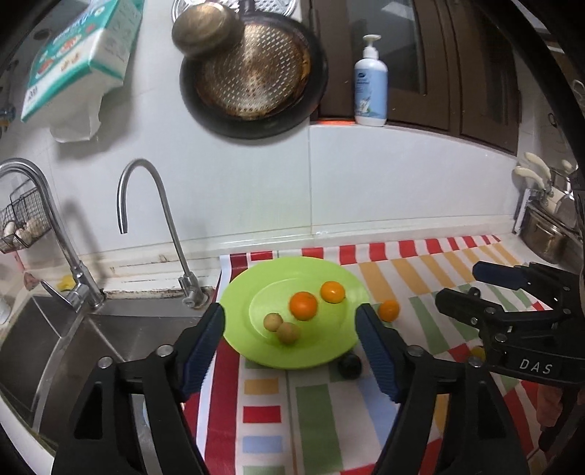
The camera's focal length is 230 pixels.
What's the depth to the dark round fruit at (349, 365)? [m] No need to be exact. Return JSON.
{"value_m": 0.22}
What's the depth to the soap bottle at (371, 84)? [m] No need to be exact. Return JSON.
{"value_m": 0.29}
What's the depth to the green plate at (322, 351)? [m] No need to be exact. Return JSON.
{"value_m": 0.24}
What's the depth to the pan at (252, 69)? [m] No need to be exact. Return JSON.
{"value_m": 0.23}
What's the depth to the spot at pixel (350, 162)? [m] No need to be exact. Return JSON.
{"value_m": 0.36}
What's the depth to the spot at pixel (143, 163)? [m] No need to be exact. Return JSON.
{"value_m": 0.20}
